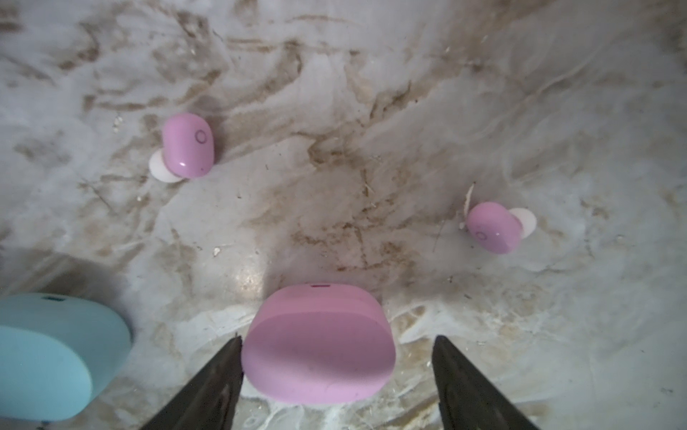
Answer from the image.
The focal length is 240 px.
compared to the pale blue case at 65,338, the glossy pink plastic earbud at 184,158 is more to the right in this shot.
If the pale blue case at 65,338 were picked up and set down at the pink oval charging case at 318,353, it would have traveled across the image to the right.
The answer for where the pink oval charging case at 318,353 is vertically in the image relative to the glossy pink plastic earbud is down.
